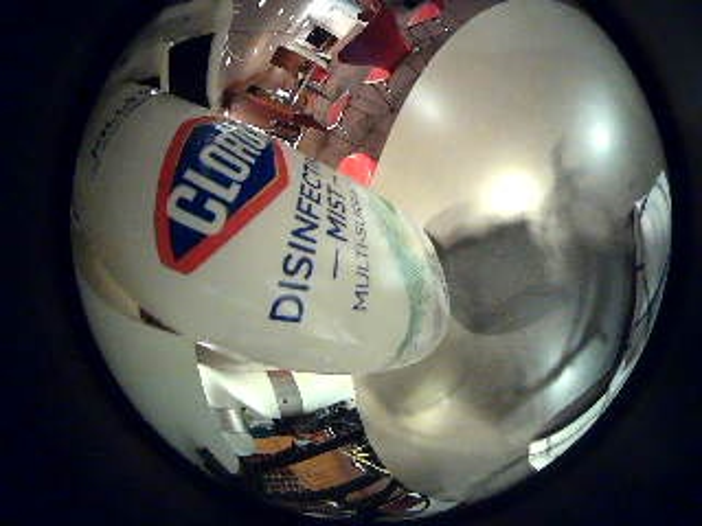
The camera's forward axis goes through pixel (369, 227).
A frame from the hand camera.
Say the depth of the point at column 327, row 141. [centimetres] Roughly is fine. Depth: 242cm.
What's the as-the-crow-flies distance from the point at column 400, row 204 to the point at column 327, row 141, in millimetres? Just about 2661mm.
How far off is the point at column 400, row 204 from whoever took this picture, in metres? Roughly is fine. The point at column 400, row 204 sits about 0.18m away.
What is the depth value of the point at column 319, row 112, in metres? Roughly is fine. The depth is 3.11m.
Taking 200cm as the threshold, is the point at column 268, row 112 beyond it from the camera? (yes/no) Yes.
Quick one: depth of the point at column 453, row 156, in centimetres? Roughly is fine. 14cm from the camera.
